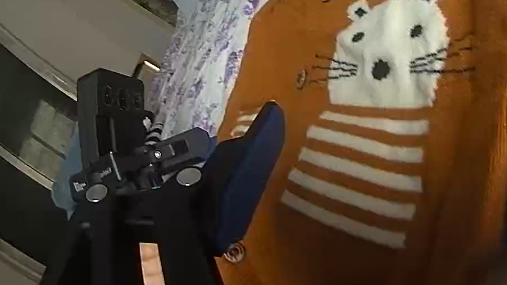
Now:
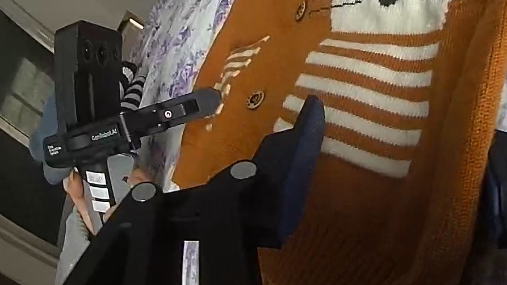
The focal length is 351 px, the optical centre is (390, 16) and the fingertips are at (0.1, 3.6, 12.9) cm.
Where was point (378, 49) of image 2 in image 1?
[373, 124]
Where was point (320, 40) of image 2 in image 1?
[320, 112]
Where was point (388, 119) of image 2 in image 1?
[384, 193]
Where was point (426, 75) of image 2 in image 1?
[418, 150]
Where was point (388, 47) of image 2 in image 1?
[382, 122]
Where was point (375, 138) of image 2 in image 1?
[372, 211]
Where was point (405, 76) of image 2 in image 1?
[399, 151]
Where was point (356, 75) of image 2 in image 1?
[353, 151]
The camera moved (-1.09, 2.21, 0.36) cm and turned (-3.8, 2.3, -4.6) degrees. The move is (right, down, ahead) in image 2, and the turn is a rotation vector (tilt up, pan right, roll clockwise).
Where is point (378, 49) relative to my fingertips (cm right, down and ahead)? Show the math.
Same point in image 1: (373, 124)
Lens distortion: too large to triangulate
Depth by eye ~ 14.9 cm
Right of the camera = (x - centre x) * depth / focal length = (378 - 390) * 14.9 / 351 = -0.5 cm
Down from the camera = (y - centre y) * depth / focal length = (49 - 16) * 14.9 / 351 = 1.4 cm
Offset = (right, down, depth) - fingertips = (-0.5, 1.4, 14.9) - (0.1, 3.6, 12.9) = (-0.6, -2.2, 2.0) cm
Would closing now pinch that exact spot? no
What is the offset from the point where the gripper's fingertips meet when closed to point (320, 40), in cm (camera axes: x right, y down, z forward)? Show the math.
Same point in image 1: (320, 112)
Lens distortion: small
With the camera's turn undone = (320, 112) rotated by (3.8, -2.3, 4.6) degrees = (300, 82)
Parallax in y = 82 - 40 = 42 px
Pixels from centre = 82 - 16 = 66 px
Depth = (focal length * move down - pixels from centre * move ahead) / parallax = (351 * 2.21 - 66 * 0.36) / 42 = (775.71 - 23.76) / 42 = 751.95 / 42 = 17.9 cm
Right of the camera = (x - centre x) * depth / focal length = (320 - 390) * 17.9 / 351 = -3.6 cm
Down from the camera = (y - centre y) * depth / focal length = (40 - 16) * 17.9 / 351 = 1.2 cm
Offset = (right, down, depth) - fingertips = (-3.6, 1.2, 17.9) - (0.1, 3.6, 12.9) = (-3.7, -2.4, 5.0) cm
Would closing now pinch that exact spot? no
